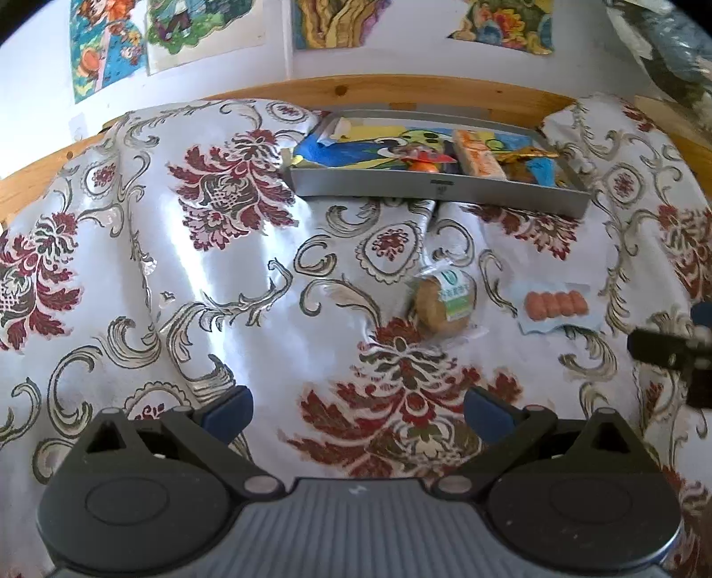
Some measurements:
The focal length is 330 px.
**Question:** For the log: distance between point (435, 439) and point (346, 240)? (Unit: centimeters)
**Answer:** 22.1 cm.

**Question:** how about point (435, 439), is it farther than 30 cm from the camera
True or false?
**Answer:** False.

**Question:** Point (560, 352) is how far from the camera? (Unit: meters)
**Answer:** 0.232 m.

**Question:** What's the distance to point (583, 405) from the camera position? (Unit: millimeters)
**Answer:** 173 mm.

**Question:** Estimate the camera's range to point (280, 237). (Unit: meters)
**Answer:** 0.317 m.

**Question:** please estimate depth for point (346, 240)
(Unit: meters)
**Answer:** 0.339 m.

